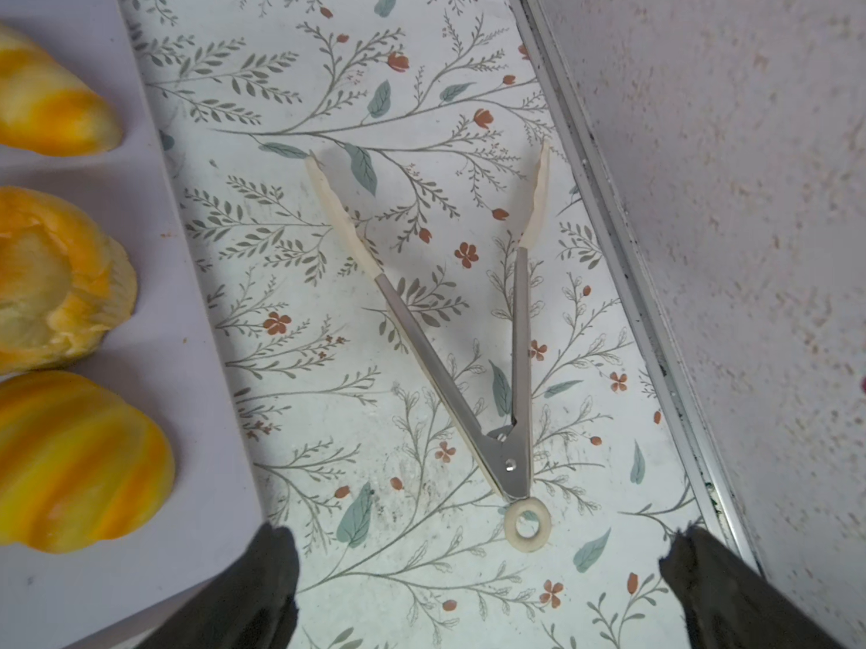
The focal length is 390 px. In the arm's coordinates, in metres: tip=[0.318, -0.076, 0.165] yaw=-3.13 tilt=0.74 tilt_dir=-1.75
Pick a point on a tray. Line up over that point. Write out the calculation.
Tray: at (177, 351)
Where the gripper would land: (442, 484)
Offset right in the image ≈ -0.154 m
Offset up in the image ≈ 0.071 m
Image right, in the arm's axes = (cos(yaw), sin(yaw)) = (cos(-3.13), sin(-3.13)) = (-1.000, -0.012)
Image up, in the arm's axes = (-sin(yaw), cos(yaw)) = (0.012, -1.000)
Move = offset right · image right + offset up · image up = -0.154 · (-1.000, -0.012) + 0.071 · (0.012, -1.000) = (0.155, -0.069) m
New position = tip + move = (0.318, -0.076) + (0.155, -0.069) = (0.473, -0.145) m
Length of the move = √(0.155² + (-0.069)²) = 0.170 m
Lined up already (within 0.02 m)? 0.170 ≥ 0.02, so no
